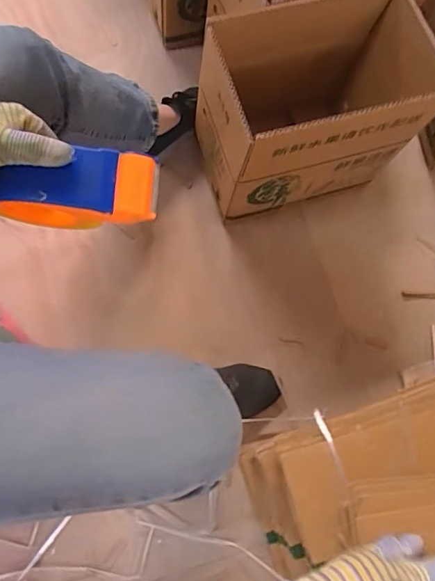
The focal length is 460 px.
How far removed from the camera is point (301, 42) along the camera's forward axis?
72.6 centimetres

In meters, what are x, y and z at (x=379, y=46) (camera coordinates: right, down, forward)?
(0.258, -0.389, 0.717)

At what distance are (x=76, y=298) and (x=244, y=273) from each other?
32.1 cm

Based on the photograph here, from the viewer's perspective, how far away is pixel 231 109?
0.627 meters

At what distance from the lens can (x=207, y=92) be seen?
27.92 inches

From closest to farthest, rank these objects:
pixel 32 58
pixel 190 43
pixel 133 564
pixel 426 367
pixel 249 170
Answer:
1. pixel 32 58
2. pixel 249 170
3. pixel 133 564
4. pixel 426 367
5. pixel 190 43

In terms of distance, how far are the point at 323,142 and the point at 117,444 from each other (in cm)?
50.5

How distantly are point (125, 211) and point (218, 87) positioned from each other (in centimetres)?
33.7

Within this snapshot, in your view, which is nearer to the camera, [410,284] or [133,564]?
[133,564]

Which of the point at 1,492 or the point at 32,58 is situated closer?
the point at 1,492

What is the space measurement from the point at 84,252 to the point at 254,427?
17.66 inches

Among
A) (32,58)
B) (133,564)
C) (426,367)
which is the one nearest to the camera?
(32,58)

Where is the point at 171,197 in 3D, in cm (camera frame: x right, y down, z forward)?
(-9.3, -18.6, 90.1)

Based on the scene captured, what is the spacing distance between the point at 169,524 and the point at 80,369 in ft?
1.640

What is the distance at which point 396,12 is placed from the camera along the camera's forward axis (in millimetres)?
679

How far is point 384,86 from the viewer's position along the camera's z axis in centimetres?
73.2

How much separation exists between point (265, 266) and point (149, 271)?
22.3cm

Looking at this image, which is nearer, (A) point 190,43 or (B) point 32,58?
(B) point 32,58

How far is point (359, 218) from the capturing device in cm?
90.2

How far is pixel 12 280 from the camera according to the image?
0.846 meters

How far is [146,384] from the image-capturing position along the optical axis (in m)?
0.350

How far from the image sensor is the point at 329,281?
2.900ft

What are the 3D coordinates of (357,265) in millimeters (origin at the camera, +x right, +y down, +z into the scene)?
(267, -50, 891)
